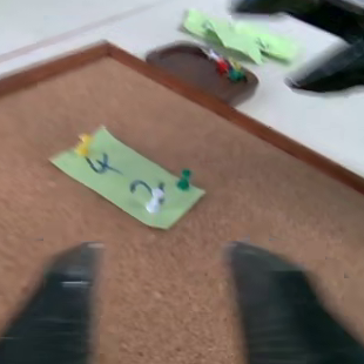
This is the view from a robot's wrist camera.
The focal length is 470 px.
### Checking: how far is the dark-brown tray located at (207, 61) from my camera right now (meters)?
0.455 m

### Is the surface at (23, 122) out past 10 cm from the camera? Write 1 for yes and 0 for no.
1

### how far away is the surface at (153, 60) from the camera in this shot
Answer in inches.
16.6 in

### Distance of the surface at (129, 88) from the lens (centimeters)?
36.6 cm

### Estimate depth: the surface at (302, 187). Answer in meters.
0.326 m

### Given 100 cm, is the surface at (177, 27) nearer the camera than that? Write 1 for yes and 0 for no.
1

